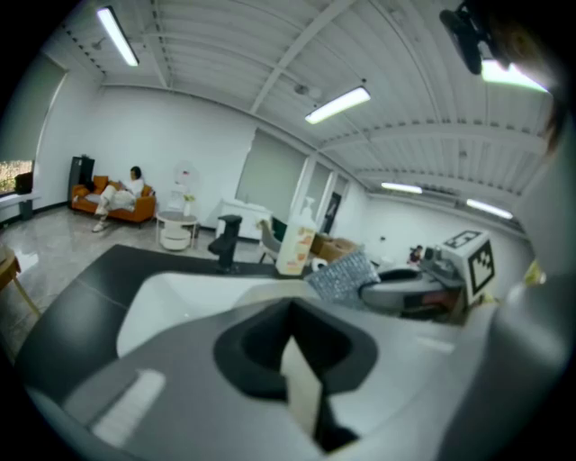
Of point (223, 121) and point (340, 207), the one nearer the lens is point (223, 121).
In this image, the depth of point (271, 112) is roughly 2.2 metres.
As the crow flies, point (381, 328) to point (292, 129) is 3.4 metres.
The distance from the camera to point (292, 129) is 2.6 metres.
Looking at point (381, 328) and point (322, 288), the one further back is point (322, 288).
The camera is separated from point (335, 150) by 3.1 metres.
